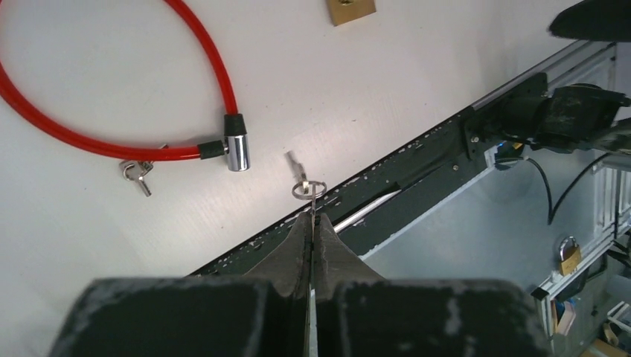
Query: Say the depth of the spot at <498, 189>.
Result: 0.581 meters
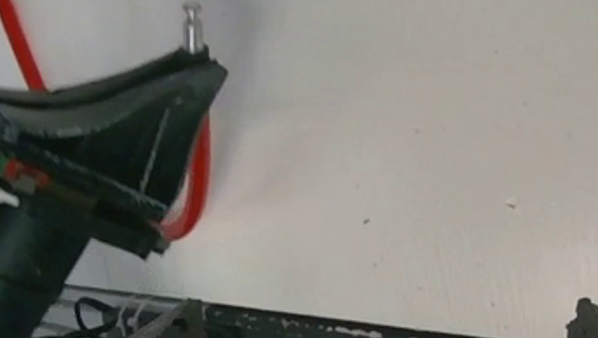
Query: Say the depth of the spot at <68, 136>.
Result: 0.341 meters
